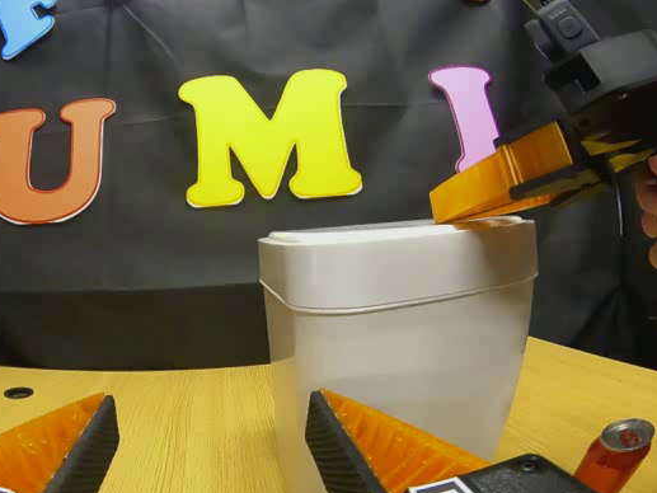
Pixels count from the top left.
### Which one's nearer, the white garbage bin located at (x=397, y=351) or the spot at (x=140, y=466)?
the white garbage bin located at (x=397, y=351)

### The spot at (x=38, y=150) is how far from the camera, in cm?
63.3 centimeters

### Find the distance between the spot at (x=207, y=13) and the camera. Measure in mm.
720 millimeters

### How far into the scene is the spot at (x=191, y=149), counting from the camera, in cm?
71.4 centimeters

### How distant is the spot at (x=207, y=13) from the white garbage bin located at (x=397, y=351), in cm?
85.4 centimeters

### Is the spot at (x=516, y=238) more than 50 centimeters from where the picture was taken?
no

